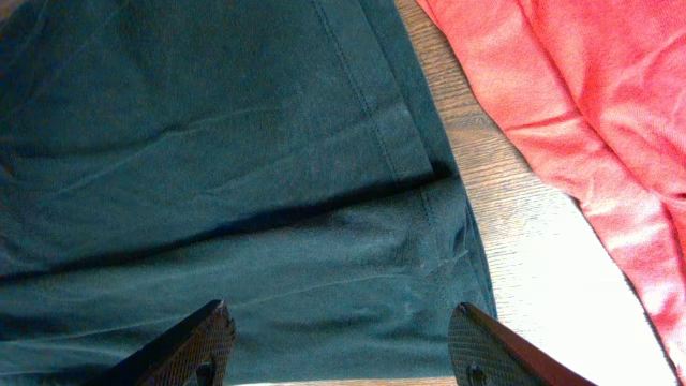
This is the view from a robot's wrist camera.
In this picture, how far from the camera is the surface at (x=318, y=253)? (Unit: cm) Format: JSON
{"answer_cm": 24.0}
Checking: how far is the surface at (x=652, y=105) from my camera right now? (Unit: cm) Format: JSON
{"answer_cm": 15.1}
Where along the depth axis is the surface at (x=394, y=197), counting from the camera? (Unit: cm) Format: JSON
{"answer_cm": 21.8}
